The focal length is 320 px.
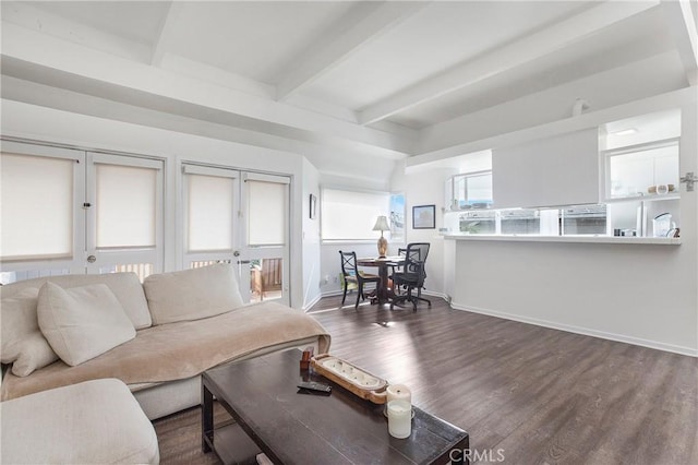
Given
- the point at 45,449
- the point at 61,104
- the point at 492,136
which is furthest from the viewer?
the point at 492,136

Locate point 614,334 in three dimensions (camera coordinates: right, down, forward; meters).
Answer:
(3.01, 1.16, 3.62)

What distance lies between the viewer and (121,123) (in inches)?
135

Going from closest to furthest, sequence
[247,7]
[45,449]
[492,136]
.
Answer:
[45,449] < [247,7] < [492,136]

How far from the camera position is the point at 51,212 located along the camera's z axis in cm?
307

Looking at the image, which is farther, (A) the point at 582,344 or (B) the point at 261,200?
(B) the point at 261,200

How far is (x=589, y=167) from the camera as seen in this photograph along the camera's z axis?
3891mm

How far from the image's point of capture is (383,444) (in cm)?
117

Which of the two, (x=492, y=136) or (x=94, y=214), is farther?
(x=492, y=136)

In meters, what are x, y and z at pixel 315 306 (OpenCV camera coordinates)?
(-0.55, 1.21, 5.26)

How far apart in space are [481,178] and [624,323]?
2848 millimetres

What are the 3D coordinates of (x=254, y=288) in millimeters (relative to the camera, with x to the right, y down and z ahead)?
(-1298, 773, 4402)

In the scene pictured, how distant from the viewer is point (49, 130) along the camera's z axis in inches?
119

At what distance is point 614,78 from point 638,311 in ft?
9.46

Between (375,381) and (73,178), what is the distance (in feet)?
11.6

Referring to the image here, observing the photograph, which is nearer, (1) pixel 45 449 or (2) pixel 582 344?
(1) pixel 45 449

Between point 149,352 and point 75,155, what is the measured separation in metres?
2.41

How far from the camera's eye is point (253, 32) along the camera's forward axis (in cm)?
328

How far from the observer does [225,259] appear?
4172 mm

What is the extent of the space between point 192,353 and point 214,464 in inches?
26.3

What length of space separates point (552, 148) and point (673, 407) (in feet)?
10.2

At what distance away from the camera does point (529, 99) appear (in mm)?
4832

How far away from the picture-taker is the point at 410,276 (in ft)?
17.1
